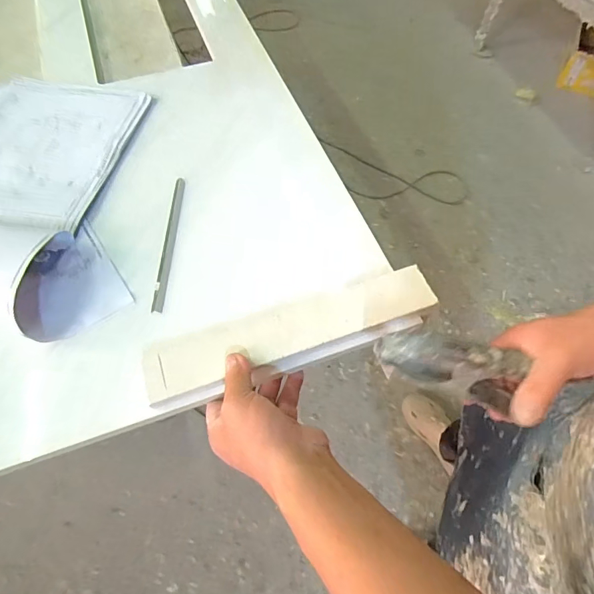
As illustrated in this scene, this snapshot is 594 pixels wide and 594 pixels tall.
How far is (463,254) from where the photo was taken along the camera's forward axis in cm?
161.0

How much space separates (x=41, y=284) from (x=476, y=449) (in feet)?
2.471

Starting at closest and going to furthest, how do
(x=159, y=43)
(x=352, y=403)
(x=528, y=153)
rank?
1. (x=159, y=43)
2. (x=352, y=403)
3. (x=528, y=153)

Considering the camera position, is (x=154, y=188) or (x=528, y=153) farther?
(x=528, y=153)

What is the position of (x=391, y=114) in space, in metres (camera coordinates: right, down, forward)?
(0.469, -0.906, 2.097)

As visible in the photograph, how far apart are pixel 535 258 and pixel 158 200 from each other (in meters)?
1.524

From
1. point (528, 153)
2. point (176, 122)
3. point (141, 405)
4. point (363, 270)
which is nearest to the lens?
point (141, 405)

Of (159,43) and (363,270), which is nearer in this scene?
(363,270)

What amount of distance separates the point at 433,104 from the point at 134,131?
1996 millimetres

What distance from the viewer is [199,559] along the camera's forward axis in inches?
43.24

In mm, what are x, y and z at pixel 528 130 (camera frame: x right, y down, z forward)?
(1107, -795, 2017)

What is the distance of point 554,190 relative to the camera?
1814 mm

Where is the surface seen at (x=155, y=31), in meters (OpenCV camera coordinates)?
(-0.250, -0.470, 0.746)

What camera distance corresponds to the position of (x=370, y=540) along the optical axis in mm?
275

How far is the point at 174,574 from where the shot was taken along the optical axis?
107.7 cm

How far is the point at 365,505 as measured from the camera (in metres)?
0.302

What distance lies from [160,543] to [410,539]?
1056 millimetres

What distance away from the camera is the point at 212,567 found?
3.572 ft

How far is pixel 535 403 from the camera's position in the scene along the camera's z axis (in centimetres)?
33.0

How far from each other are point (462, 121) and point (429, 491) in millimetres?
1753

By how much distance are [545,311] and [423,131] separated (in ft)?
3.476

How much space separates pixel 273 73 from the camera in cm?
67.7

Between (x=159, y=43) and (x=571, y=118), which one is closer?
(x=159, y=43)
